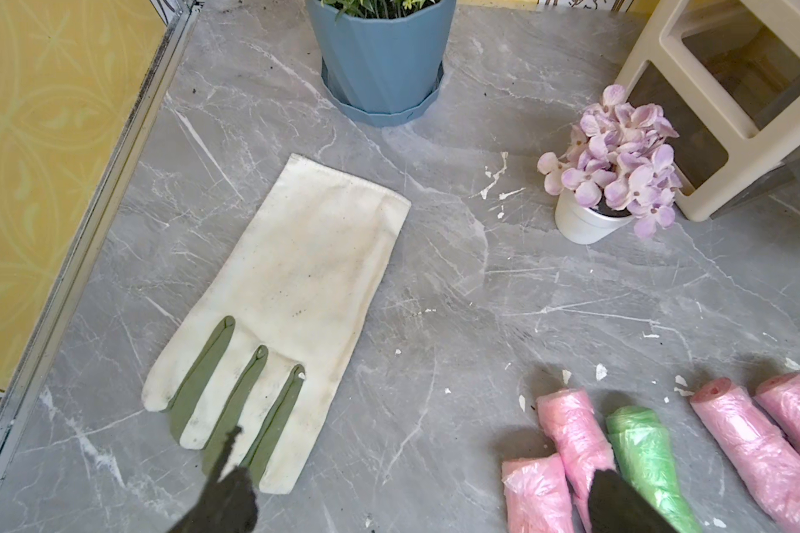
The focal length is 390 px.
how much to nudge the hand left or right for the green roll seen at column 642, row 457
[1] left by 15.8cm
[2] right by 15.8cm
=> [2]
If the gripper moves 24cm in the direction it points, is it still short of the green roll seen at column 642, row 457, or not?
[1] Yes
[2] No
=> [2]
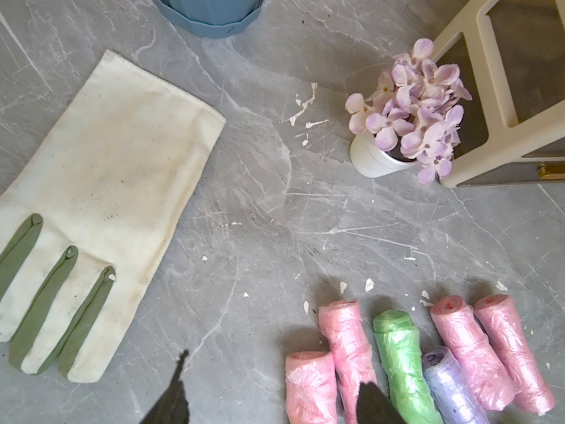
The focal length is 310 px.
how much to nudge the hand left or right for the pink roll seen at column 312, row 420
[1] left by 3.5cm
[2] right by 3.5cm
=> [2]
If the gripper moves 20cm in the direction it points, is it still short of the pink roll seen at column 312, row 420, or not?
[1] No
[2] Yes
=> [1]
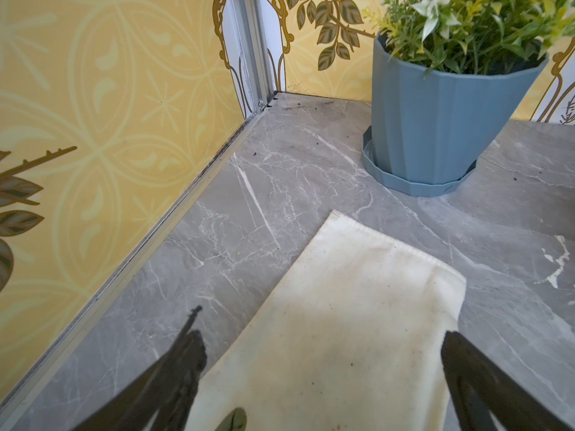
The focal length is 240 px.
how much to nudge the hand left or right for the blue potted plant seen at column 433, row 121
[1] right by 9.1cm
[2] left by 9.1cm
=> [1]
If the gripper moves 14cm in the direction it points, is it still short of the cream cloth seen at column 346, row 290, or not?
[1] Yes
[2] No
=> [2]
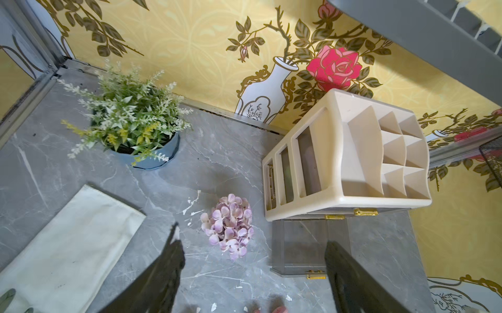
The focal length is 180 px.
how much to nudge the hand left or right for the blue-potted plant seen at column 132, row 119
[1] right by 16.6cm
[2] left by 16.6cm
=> [2]
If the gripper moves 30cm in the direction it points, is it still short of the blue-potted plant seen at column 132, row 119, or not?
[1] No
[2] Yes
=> [1]
